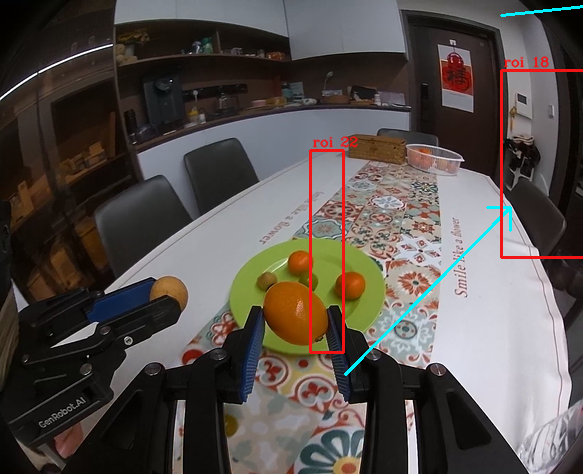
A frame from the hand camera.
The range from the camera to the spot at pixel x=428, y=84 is 137.3cm.
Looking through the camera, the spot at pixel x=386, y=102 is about 153.5cm away.
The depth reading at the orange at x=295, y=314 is 10.3cm.
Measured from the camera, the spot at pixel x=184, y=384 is 6.0cm away.
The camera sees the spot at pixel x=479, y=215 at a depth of 44.8cm.
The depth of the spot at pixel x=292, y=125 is 156.5cm.
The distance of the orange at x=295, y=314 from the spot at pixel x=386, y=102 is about 210.8cm.
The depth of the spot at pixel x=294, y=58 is 146.3cm.
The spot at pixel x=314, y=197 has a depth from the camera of 59.6cm.
